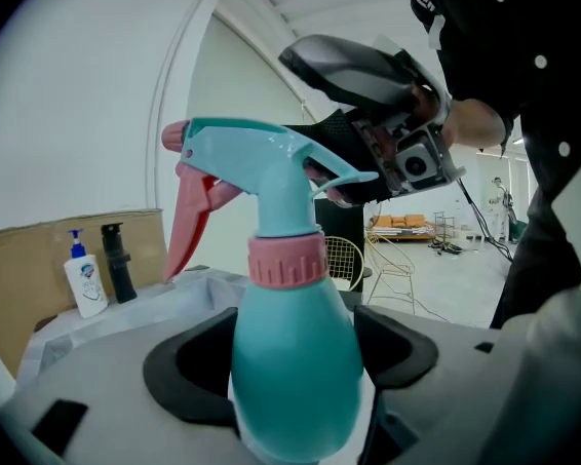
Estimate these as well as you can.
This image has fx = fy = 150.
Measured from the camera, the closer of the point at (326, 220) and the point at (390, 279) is the point at (326, 220).
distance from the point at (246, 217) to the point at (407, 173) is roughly 106 cm
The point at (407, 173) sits 10 cm from the camera.
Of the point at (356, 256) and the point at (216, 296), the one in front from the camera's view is the point at (216, 296).
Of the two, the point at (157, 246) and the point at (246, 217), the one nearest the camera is the point at (157, 246).
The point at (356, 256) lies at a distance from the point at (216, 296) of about 106 cm.
